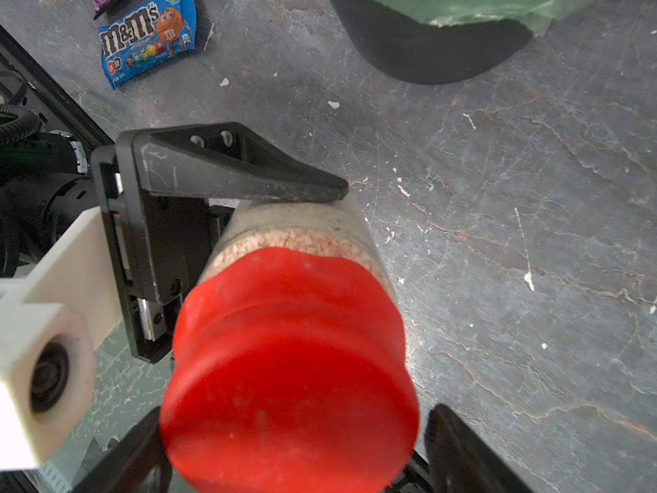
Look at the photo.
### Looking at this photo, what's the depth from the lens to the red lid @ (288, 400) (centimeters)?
7.4

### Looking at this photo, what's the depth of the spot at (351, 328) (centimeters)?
7.6

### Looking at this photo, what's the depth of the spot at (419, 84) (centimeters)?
28.4

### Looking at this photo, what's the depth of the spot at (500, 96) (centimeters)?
27.4

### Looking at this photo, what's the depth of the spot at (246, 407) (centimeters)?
7.4

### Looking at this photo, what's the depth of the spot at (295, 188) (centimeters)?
12.6

